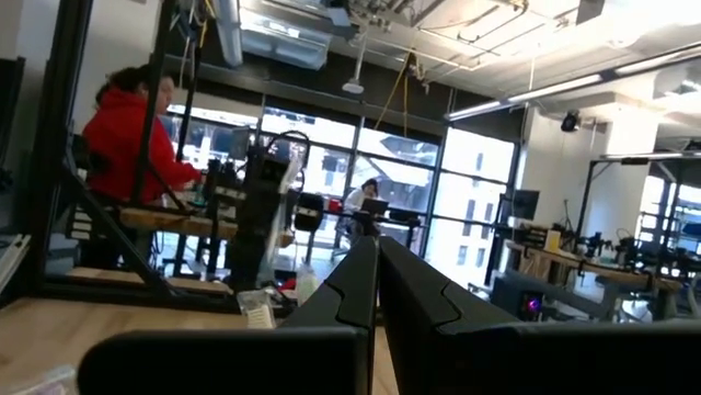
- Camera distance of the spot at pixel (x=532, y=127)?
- 5.09 meters
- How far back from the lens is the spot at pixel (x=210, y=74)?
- 4.46 meters
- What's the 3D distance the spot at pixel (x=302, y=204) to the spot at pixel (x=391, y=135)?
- 4.46 meters
